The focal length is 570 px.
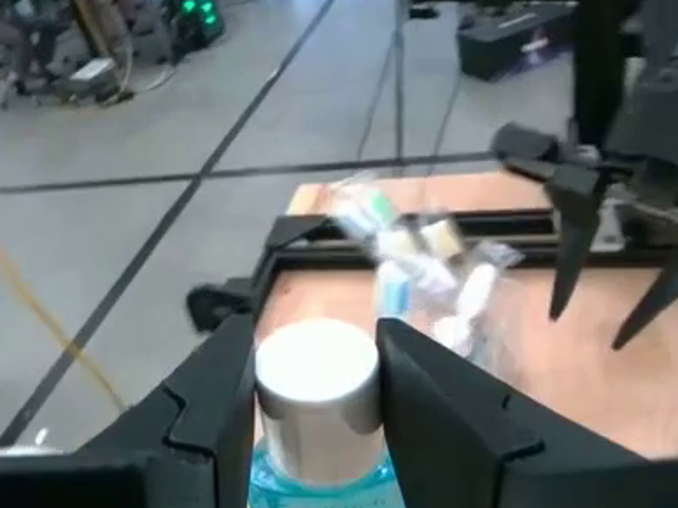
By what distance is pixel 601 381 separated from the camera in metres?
0.449

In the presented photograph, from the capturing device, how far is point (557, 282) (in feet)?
1.145

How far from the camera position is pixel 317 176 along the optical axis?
2527mm

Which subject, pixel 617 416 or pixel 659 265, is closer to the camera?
pixel 617 416

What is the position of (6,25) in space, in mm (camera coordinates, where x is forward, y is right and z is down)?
(3839, -2452, -1692)

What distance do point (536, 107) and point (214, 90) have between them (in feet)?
6.683

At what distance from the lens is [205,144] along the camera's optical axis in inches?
119.18

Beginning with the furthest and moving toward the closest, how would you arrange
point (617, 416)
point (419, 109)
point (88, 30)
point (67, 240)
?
point (88, 30) > point (419, 109) > point (67, 240) > point (617, 416)

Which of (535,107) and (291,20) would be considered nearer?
(535,107)

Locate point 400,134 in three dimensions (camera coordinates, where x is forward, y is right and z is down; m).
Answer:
(2.694, 0.277, -0.561)

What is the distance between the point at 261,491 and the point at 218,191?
253.9cm

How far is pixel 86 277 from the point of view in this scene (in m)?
2.199

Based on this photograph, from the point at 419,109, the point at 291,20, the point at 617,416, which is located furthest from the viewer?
the point at 291,20

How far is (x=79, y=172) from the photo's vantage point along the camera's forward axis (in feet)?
10.045

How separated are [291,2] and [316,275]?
497.6 centimetres

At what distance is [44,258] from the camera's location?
7.842 ft

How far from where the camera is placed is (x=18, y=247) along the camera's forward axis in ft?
8.223

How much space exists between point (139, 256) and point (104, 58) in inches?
99.84

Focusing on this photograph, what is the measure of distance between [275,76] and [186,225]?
165.4cm

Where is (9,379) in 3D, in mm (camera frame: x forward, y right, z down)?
(1785, -1106, 424)

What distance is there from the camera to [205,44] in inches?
177.58

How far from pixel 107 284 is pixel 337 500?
2.230 metres

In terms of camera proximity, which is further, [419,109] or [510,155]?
[419,109]
